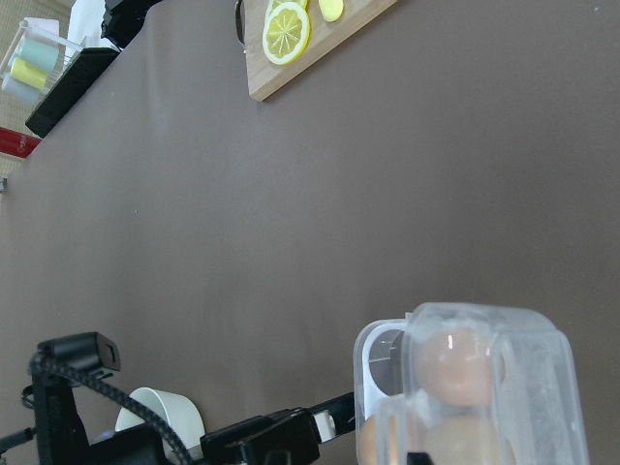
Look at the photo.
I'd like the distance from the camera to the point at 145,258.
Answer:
About 60.1 centimetres from the camera.
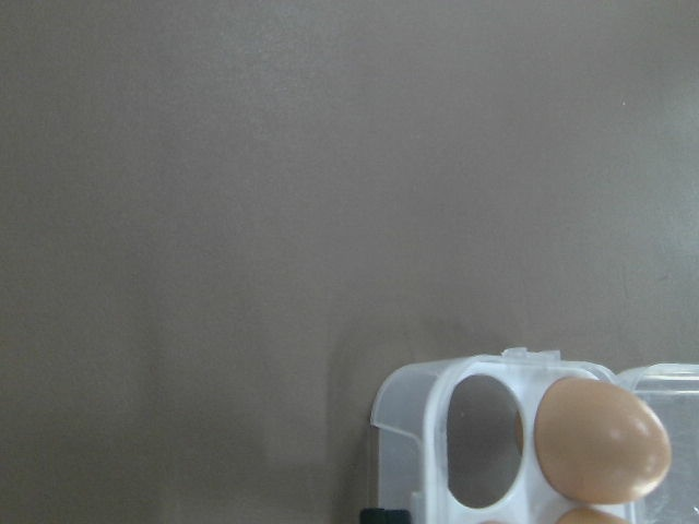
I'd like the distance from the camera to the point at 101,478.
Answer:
About 13.6 centimetres from the camera.
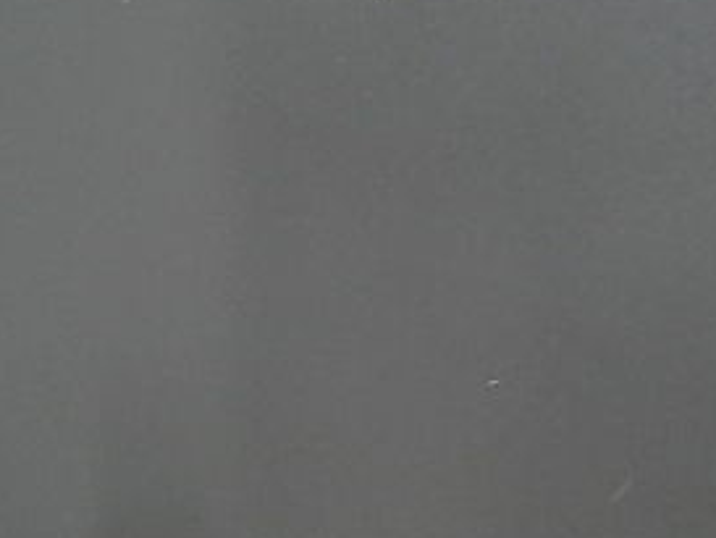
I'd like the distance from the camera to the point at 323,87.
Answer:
About 32.8 centimetres from the camera.
